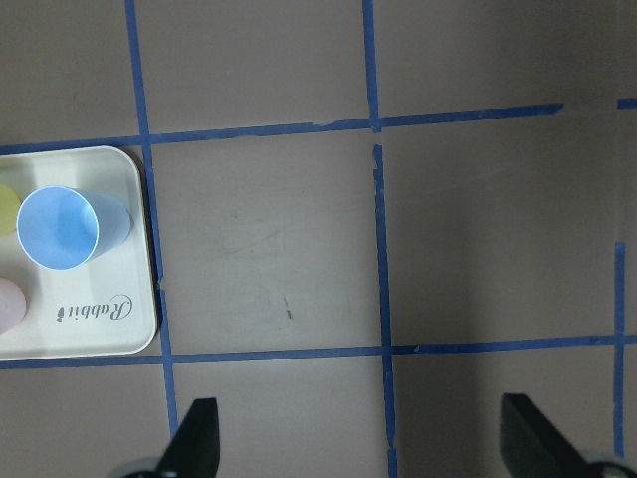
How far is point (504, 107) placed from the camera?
45.7cm

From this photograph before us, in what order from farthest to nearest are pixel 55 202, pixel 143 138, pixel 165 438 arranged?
pixel 165 438 → pixel 143 138 → pixel 55 202

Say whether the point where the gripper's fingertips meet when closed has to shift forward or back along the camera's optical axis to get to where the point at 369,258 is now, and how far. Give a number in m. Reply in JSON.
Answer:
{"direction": "forward", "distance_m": 0.323}

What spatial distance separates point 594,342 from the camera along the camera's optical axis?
481mm

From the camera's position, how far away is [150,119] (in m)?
0.478

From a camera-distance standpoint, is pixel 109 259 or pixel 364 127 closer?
pixel 364 127

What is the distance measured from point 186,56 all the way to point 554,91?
0.368 m

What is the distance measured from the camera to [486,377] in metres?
0.492

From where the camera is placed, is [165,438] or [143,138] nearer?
[143,138]

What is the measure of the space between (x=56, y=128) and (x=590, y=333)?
0.599 meters

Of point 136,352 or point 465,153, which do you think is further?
point 136,352

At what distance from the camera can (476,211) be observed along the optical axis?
1.546 ft

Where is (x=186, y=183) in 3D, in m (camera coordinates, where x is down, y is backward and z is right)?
(-0.060, -0.484, -0.141)

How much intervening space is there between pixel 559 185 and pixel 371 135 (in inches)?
7.69

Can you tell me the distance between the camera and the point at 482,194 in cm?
46.9

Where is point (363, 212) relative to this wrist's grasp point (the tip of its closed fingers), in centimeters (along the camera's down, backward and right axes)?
(-8.7, -31.7, 3.2)

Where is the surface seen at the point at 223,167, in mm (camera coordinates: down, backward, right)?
(-76, -480, -102)

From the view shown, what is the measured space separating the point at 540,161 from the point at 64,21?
0.504 meters

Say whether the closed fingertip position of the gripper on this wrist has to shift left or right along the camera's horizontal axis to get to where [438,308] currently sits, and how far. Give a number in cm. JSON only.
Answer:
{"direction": "right", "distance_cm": 11.1}

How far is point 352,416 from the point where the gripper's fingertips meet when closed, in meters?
0.371

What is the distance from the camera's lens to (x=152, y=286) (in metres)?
0.496

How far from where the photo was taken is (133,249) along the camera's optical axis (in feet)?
1.621

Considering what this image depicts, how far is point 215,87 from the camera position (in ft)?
1.543

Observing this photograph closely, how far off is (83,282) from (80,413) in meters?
0.153

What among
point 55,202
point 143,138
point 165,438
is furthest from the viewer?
point 165,438

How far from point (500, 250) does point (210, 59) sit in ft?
1.160

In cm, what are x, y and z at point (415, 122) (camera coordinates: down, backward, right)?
(-11.8, -46.4, 9.5)
